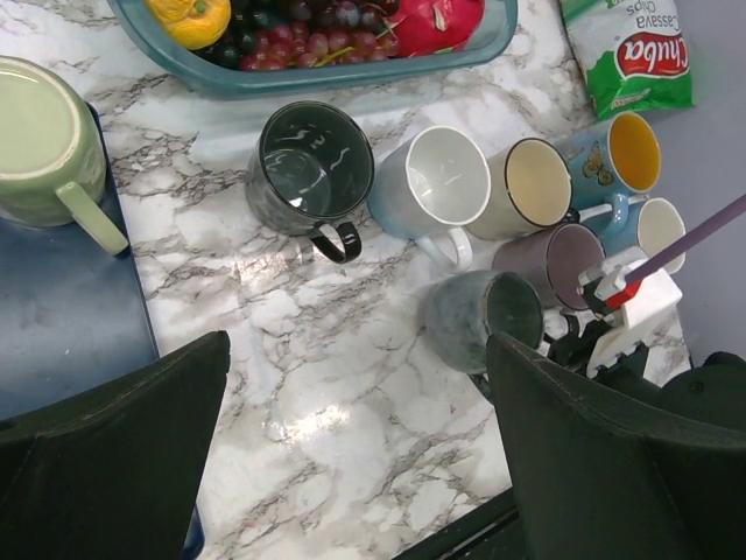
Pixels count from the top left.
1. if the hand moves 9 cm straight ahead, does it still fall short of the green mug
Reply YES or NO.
YES
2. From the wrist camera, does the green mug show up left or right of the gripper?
Left
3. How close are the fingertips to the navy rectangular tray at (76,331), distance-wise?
28.5 cm
